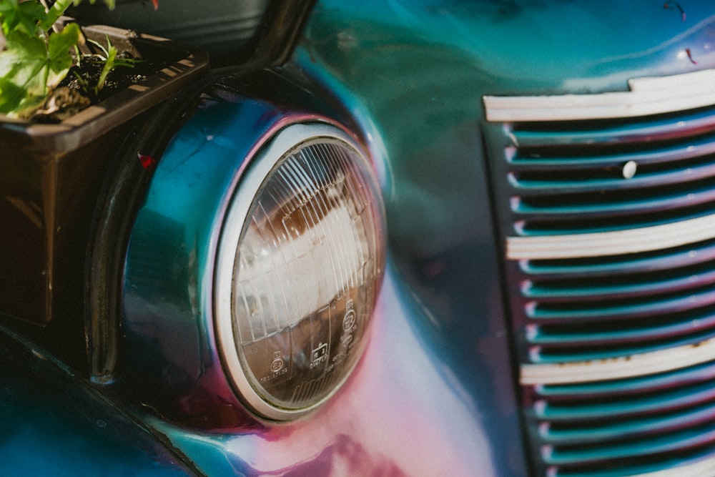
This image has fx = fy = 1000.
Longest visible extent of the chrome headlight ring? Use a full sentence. Lengthwise, the chrome headlight ring comes in at around 19.0cm.
